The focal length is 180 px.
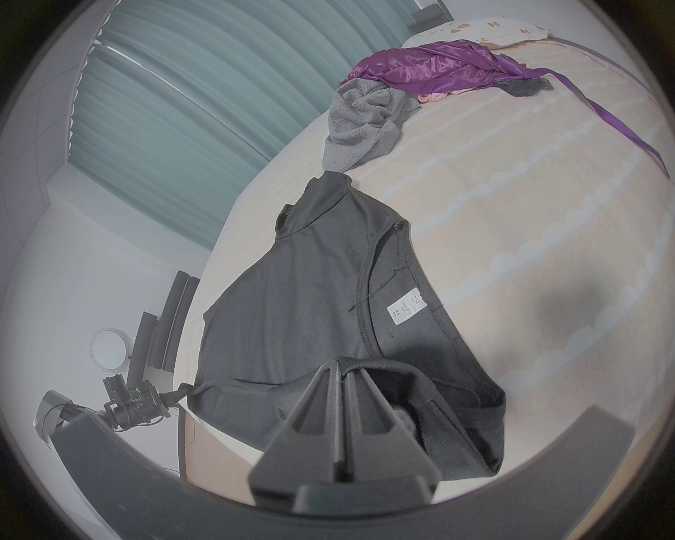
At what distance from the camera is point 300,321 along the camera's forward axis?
218 millimetres

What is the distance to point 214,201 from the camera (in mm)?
1672

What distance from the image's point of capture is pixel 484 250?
12.4 cm

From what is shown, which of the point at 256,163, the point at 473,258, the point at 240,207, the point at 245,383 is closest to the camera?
the point at 473,258

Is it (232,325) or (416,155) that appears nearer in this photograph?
(416,155)

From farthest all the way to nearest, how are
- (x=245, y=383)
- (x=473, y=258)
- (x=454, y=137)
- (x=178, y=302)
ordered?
(x=178, y=302) → (x=245, y=383) → (x=454, y=137) → (x=473, y=258)

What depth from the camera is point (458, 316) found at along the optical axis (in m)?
0.119

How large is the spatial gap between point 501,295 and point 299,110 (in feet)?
5.258

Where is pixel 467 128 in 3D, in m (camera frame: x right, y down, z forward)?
(0.183, -0.198, 0.180)

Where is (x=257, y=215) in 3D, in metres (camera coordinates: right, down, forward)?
(-0.272, -0.185, 0.578)

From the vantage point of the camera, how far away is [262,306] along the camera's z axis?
0.288 metres

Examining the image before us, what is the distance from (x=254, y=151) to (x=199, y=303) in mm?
1318

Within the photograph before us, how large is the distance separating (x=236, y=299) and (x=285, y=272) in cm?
17.9

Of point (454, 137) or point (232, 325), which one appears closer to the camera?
point (454, 137)

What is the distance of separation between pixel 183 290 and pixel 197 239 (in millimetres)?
735

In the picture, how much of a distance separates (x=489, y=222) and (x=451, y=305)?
0.271 feet

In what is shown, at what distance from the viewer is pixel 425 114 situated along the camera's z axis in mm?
253

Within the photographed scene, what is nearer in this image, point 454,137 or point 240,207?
point 454,137

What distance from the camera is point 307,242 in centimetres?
28.8

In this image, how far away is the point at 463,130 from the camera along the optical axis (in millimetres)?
183

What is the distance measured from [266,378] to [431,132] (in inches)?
17.00

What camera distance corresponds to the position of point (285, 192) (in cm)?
48.6

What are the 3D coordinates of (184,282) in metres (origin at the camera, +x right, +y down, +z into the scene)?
(-1.895, 0.156, 1.853)
